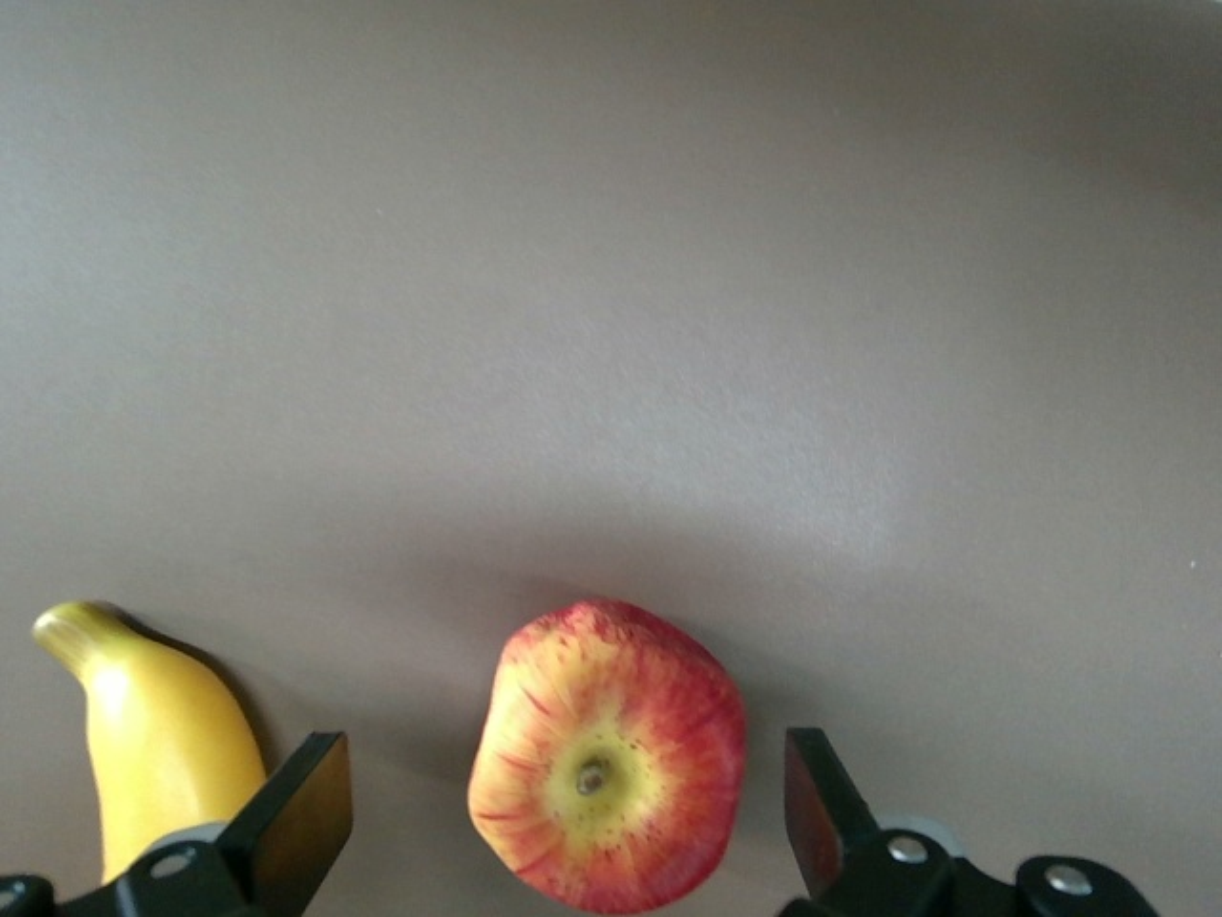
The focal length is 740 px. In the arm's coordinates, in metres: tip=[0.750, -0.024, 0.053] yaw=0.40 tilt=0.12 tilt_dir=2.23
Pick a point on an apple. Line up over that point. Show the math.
Apple: pixel (608, 755)
Where the gripper would land: (570, 746)
Offset right in the image ≈ 0.008 m
Offset up in the image ≈ -0.004 m
Image right, in the arm's axes = (cos(yaw), sin(yaw)) = (cos(0.40), sin(0.40)) = (0.921, 0.389)
Image up, in the arm's axes = (-sin(yaw), cos(yaw)) = (-0.389, 0.921)
Move = offset right · image right + offset up · image up = 0.008 · (0.921, 0.389) + (-0.004) · (-0.389, 0.921) = (0.009, -0.001) m
Goal = tip + move = (0.750, -0.024) + (0.009, -0.001) = (0.759, -0.025) m
Length of the move = √(0.009² + (-0.001)²) = 0.009 m
Already lined up (within 0.02 m)? 0.009 < 0.02, so yes
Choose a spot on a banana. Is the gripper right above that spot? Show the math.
Banana: pixel (153, 736)
Where the gripper would land: (570, 746)
Offset right in the image ≈ -0.119 m
Offset up in the image ≈ -0.008 m
Image right, in the arm's axes = (cos(yaw), sin(yaw)) = (cos(0.40), sin(0.40)) = (0.921, 0.389)
Image up, in the arm's axes = (-sin(yaw), cos(yaw)) = (-0.389, 0.921)
Move = offset right · image right + offset up · image up = -0.119 · (0.921, 0.389) + (-0.008) · (-0.389, 0.921) = (-0.106, -0.054) m
Goal = tip + move = (0.750, -0.024) + (-0.106, -0.054) = (0.644, -0.078) m
Length of the move = √((-0.106)² + (-0.054)²) = 0.119 m
Lined up (within 0.02 m)? 0.119 ≥ 0.02, so no
